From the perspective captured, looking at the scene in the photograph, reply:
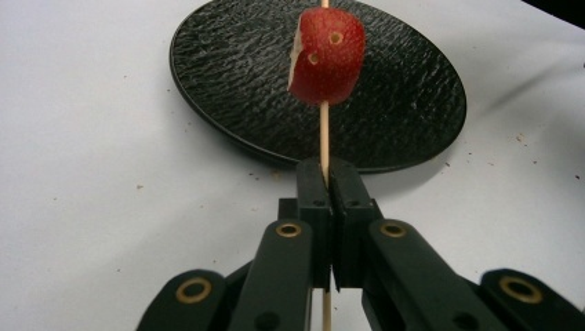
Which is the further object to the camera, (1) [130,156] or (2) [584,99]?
(2) [584,99]

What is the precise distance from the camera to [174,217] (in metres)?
0.146

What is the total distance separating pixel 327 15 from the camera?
0.085 meters

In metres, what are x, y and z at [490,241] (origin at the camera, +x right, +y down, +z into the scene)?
(0.111, 0.043, 0.164)

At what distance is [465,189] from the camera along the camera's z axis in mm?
185

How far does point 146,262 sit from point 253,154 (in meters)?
0.080

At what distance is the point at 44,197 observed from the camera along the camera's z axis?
0.466ft

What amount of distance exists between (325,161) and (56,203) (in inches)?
5.15

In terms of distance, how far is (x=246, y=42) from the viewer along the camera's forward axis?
0.226m

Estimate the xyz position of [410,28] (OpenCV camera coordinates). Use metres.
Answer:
(0.104, -0.119, 0.259)

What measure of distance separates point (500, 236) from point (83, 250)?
213 mm

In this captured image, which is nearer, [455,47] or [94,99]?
[94,99]

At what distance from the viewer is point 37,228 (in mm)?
133

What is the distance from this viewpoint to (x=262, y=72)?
209 mm

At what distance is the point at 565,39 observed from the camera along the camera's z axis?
358mm

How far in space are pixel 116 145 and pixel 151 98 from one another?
0.139ft

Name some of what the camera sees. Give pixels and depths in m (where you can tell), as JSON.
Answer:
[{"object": "thin wooden skewer", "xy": [324, 135]}, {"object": "red fruit chunk", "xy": [325, 55], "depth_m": 0.086}]

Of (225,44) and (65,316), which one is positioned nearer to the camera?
(65,316)
